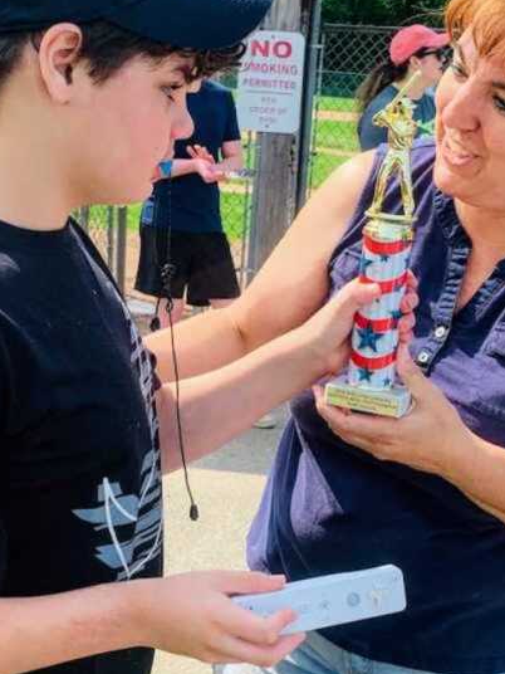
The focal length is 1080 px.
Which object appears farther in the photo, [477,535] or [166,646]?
[477,535]

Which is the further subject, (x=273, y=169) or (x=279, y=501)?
(x=273, y=169)

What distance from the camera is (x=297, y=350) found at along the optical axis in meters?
1.76

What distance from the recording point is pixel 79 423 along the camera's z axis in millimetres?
1220

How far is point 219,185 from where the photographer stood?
19.8 ft

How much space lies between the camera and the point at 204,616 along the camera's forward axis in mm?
1189

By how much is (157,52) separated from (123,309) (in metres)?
0.36

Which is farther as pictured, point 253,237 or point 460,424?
point 253,237

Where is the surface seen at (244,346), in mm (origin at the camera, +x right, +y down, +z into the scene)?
(-15, 18, 2004)

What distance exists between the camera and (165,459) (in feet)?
5.51

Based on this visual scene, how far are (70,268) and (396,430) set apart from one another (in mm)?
541

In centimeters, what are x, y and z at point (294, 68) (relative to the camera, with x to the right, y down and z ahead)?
(23, -147, 595)

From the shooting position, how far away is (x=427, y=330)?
1778mm

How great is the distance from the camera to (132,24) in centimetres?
119

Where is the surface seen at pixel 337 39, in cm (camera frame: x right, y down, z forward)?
(212, -740, 2713)

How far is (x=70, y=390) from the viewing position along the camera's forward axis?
120 centimetres

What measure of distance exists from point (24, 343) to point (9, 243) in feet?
0.40

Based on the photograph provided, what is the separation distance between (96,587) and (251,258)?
17.8 feet

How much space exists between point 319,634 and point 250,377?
1.50 feet

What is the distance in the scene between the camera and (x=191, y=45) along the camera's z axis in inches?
48.7

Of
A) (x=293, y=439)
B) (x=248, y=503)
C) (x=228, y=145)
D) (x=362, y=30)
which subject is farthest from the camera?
(x=362, y=30)

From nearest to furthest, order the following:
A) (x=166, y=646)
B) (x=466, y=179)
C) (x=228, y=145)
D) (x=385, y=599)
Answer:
(x=166, y=646) < (x=385, y=599) < (x=466, y=179) < (x=228, y=145)

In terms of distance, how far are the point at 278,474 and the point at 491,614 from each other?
47 cm
